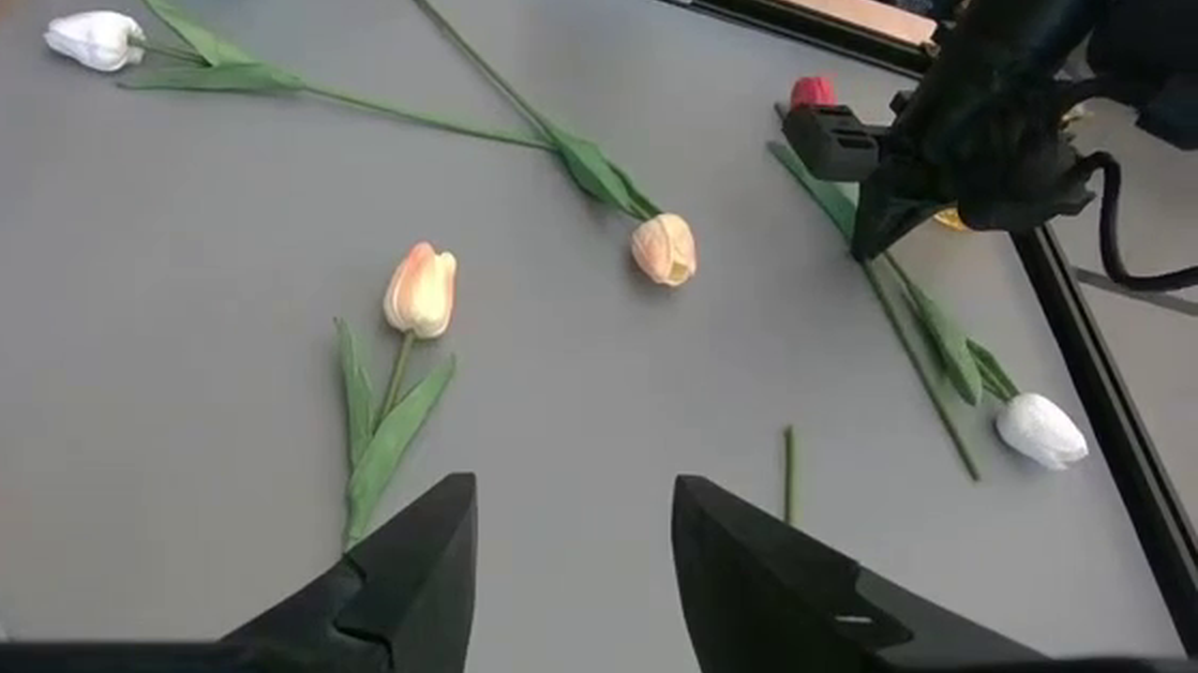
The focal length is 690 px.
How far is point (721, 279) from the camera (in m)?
0.427
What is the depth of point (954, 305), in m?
0.473
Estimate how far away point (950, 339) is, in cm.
43.3
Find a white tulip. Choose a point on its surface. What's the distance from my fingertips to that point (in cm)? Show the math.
Where the fingertips would meet: at (583, 498), depth ~ 10.9 cm
White tulip: at (1040, 429), depth ~ 39.0 cm
Forward = object depth - fingertip depth = 39.0 - 10.9 = 28.1 cm
Right of the fingertips ~ 28.8 cm
Down from the fingertips ~ 1.0 cm
Total distance = sqrt(forward**2 + right**2 + down**2) = sqrt(28.1**2 + 28.8**2 + 1.0**2) = 40.2 cm
